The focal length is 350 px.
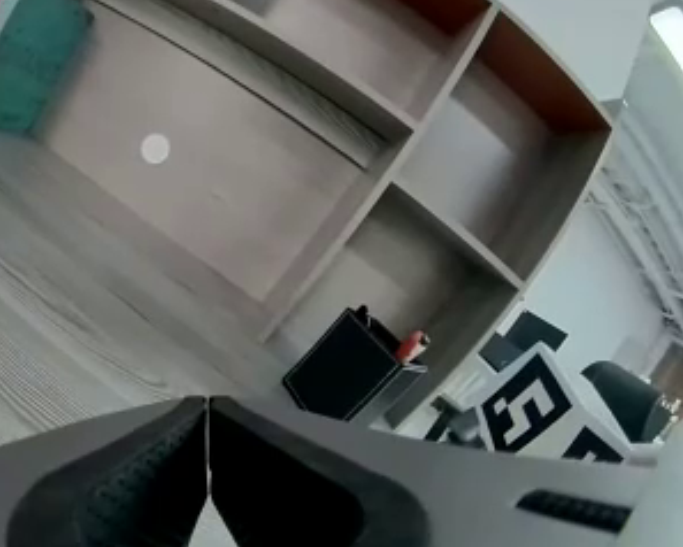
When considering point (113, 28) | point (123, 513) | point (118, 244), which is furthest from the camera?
point (113, 28)

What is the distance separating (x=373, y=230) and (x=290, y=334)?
210 mm

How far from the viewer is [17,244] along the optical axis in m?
0.218

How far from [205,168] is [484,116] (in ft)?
1.514

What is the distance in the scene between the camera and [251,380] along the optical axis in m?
0.358

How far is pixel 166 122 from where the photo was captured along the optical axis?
46.5 centimetres

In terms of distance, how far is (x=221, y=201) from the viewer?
517 mm

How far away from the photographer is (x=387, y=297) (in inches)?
24.07

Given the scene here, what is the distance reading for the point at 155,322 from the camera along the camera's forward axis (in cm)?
30.7

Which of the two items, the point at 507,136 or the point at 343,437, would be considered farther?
the point at 507,136

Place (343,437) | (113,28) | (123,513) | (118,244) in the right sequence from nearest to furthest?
(123,513)
(343,437)
(118,244)
(113,28)

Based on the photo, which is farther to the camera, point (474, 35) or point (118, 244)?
point (474, 35)

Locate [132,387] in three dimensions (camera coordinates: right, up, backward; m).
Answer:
(-0.147, -0.090, -0.220)

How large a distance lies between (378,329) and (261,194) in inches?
10.51

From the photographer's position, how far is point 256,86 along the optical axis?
1.550ft

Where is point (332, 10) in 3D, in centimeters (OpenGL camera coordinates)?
(1.5, 40.6, -47.2)

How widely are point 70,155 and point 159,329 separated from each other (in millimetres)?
403

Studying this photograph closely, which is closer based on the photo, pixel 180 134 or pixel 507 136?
pixel 180 134

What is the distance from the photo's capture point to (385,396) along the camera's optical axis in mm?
374

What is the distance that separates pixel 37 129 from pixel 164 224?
0.989 feet

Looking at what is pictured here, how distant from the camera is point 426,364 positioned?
0.570 metres

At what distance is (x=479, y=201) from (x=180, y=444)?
0.601 meters

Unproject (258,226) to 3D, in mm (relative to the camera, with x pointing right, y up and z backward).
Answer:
(-128, 75, -540)
